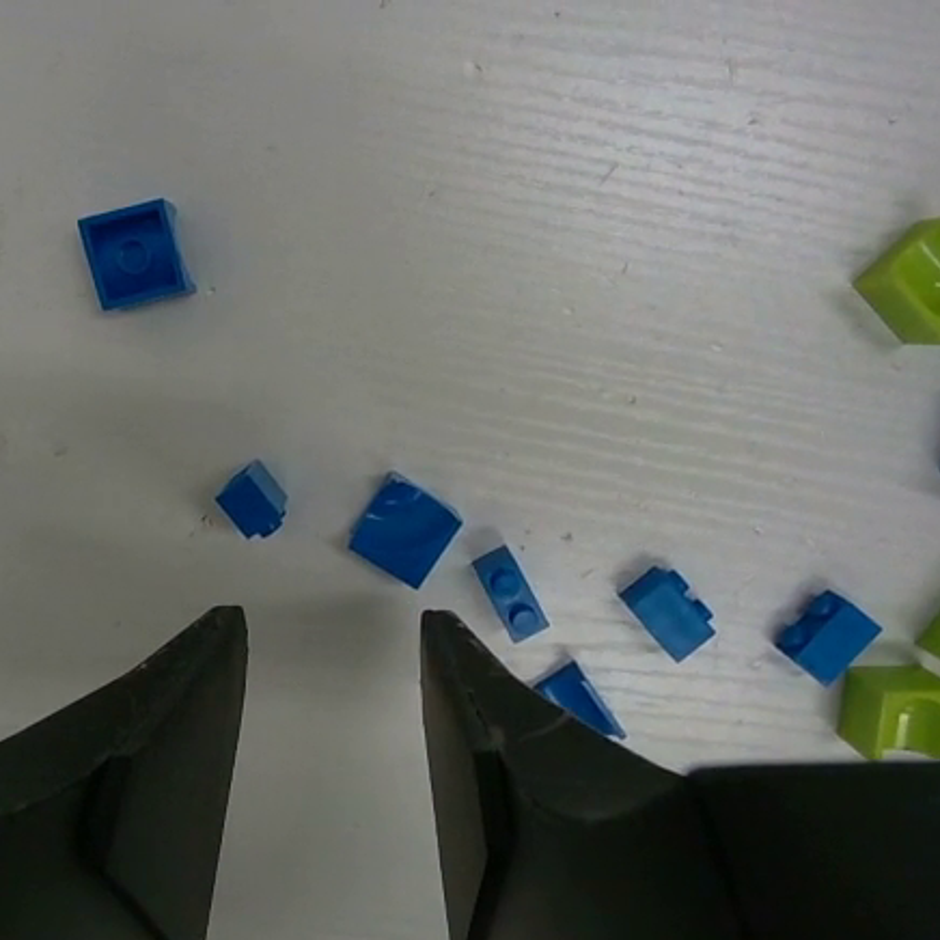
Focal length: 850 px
If the green brick at <895, 706> were nudged toward the picture's centre line, which way would it travel, right or left?
1) left 2) right
Answer: 1) left
If a left-to-right scan line sweeps across the photo, does it pass the gripper before or after the small blue brick at <833, 630>?
1) after 2) before
Answer: 2) before
Someone facing the camera is told to glance toward the green brick at <895, 706>. With 12 o'clock straight ahead, should they glance nearer 9 o'clock or 3 o'clock?
1) 9 o'clock 2) 3 o'clock
Answer: 1) 9 o'clock
